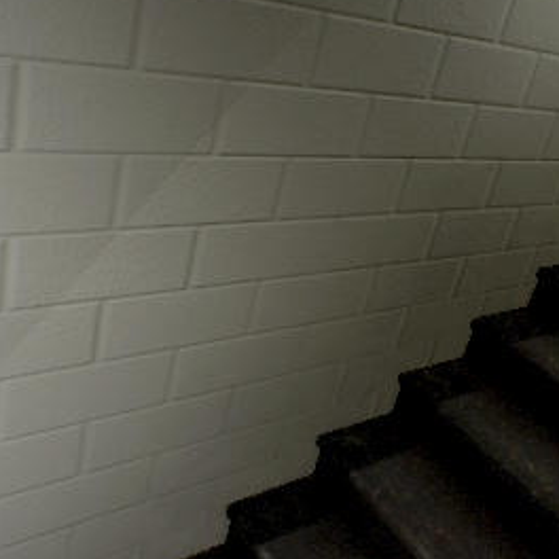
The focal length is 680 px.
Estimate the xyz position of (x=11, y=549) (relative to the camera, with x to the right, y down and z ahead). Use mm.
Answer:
(-634, 641, 1730)

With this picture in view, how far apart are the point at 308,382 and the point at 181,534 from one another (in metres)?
0.58

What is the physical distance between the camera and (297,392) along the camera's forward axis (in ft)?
6.71

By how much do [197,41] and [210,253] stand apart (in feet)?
1.61

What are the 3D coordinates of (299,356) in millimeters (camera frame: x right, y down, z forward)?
(66, 215, 1965)

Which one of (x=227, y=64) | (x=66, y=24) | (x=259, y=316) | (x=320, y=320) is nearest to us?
(x=66, y=24)

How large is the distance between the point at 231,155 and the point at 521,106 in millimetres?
981

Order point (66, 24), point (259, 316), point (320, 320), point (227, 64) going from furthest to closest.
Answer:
point (320, 320) → point (259, 316) → point (227, 64) → point (66, 24)

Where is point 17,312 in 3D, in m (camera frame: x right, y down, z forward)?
(-0.51, 0.06, 1.40)

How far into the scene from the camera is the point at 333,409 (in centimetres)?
219

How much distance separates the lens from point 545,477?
6.50 feet

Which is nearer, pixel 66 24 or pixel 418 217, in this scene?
pixel 66 24

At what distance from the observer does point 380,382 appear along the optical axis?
2267mm

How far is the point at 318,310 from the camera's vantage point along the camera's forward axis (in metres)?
1.91

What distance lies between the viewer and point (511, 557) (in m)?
1.92

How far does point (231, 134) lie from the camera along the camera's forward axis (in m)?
1.46

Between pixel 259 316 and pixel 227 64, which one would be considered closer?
pixel 227 64

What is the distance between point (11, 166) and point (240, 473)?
1.21 meters

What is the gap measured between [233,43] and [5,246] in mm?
590

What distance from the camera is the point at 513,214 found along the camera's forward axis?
7.25 feet

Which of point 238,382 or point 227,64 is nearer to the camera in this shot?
point 227,64

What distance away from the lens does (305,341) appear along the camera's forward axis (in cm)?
195

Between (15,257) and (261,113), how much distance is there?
0.58 meters
